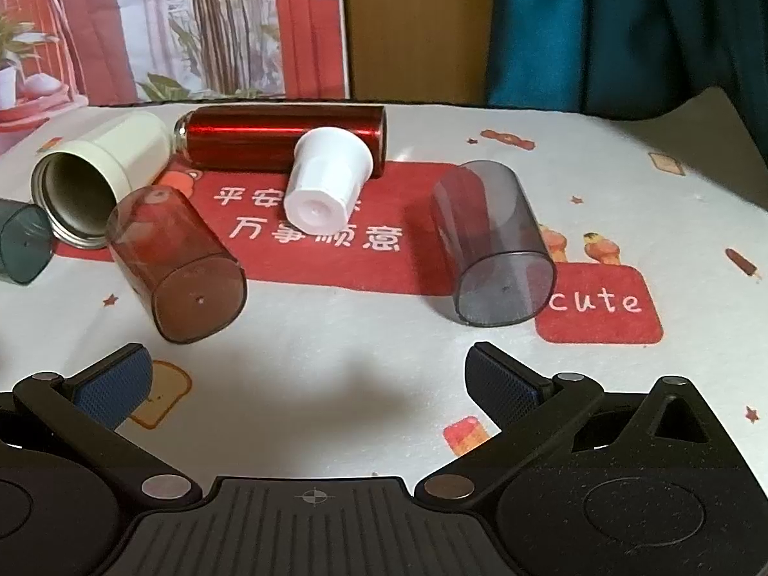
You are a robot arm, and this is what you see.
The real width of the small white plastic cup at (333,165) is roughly 5.2 centimetres.
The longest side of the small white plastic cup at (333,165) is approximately 8.4 centimetres.
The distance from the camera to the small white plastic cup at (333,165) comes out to 34.8 centimetres.
